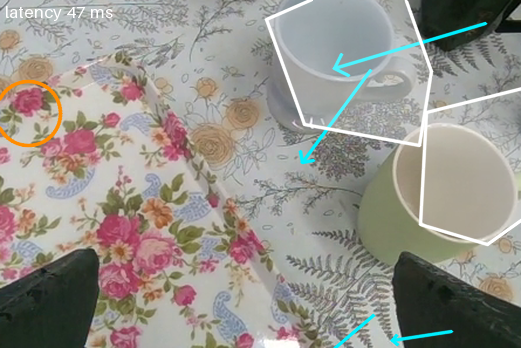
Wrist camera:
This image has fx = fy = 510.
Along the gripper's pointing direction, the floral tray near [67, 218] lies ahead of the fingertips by 14.6 cm.
